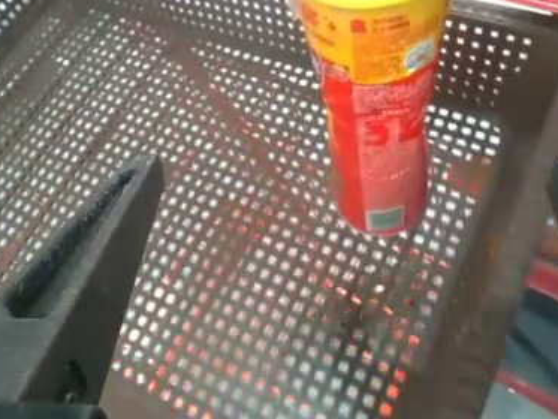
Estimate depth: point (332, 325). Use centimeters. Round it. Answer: 33 cm.
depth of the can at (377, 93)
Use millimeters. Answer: 186 mm.
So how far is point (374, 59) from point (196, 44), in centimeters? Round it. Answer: 32 cm.
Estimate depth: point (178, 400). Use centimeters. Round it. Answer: 32 cm.
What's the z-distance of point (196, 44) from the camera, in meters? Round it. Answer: 0.45 m.
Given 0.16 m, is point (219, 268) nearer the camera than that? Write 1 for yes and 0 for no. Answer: 0
